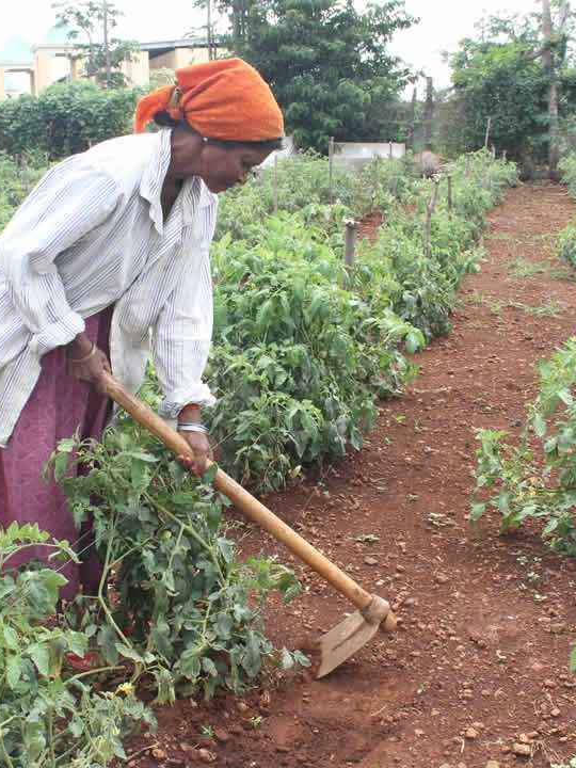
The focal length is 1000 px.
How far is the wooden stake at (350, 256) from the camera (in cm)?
480.1
